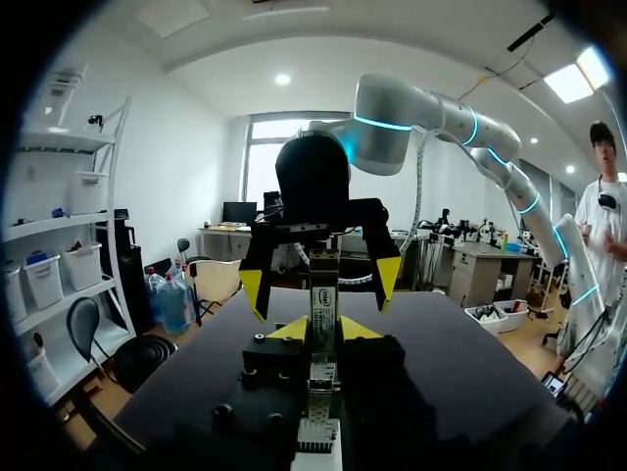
[INFO] distance from camera to the slim silver optical module at (x=323, y=299) (centimeters): 11
[INFO] depth to pixel (x=172, y=340) (centimeters): 118
[INFO] shallower of pixel (x=260, y=279) and pixel (x=335, y=85): pixel (x=260, y=279)
[INFO] pixel (x=156, y=264) or pixel (x=381, y=189) in front: pixel (x=156, y=264)
[INFO] pixel (x=431, y=283) depth (from camera) (centimeters): 230
[INFO] camera range to pixel (x=177, y=321) (centimeters): 132
[INFO] Distance (the slim silver optical module at (x=323, y=299), pixel (x=177, y=321)) (centimeters): 184
